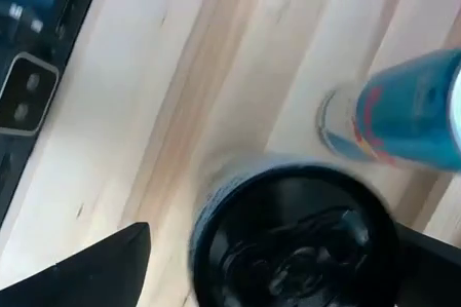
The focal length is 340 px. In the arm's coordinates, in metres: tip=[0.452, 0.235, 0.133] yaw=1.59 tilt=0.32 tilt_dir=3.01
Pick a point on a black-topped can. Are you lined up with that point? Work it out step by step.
Black-topped can: at (294, 261)
Spot straight below the gripper: (271, 242)
Offset right in the picture ≈ 0.003 m
Offset up in the picture ≈ -0.001 m
Picture right, in the arm's axes = (cos(yaw), sin(yaw)) = (cos(1.59), sin(1.59)) = (-0.019, 1.000)
Picture up, in the arm's axes = (-sin(yaw), cos(yaw)) = (-1.000, -0.019)
Move = offset right × picture right + offset up × picture up = 0.003 × (-0.019, 1.000) + (-0.001) × (-1.000, -0.019) = (0.001, 0.003) m
Target = tip + move = (0.452, 0.235) + (0.001, 0.003) = (0.453, 0.238) m
Length of the move = √(0.001² + 0.003²) = 0.003 m
Lined up (within 0.02 m)? 0.003 < 0.02, so yes
